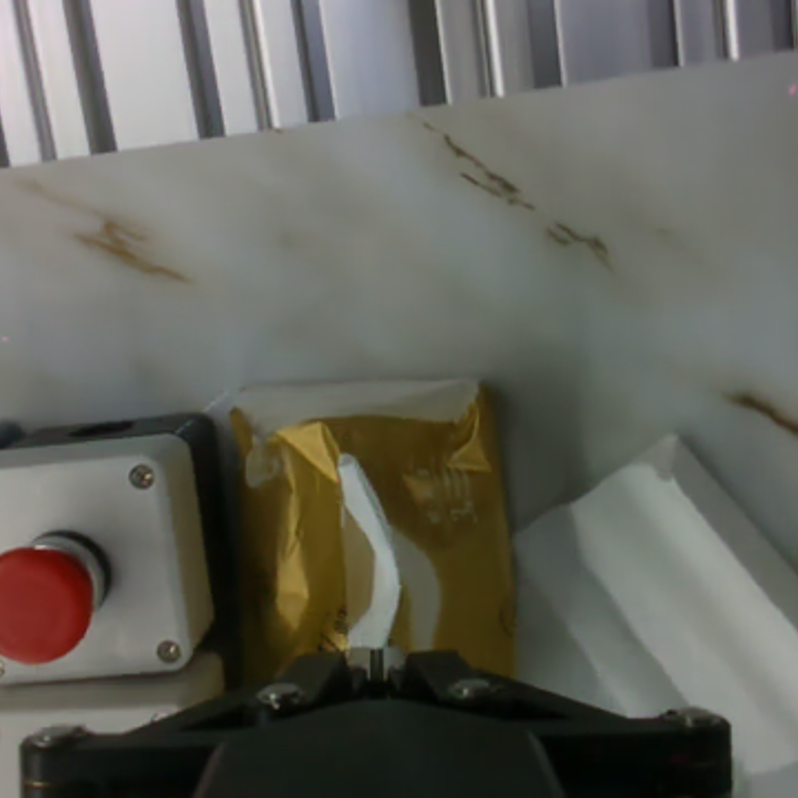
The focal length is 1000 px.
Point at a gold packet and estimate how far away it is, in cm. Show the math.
Pixel: (411, 428)
Opposite edges: (243, 537), (506, 525)
Apparent size = √((506 - 243)² + (537 - 525)²) = 263 px
True size ≈ 8.1 cm
Depth = focal length · true size / apparent size = 1000 · 8.1 / 263 = 30.8 cm
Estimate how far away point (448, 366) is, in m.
0.341
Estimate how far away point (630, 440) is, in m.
0.338
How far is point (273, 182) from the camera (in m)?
0.338
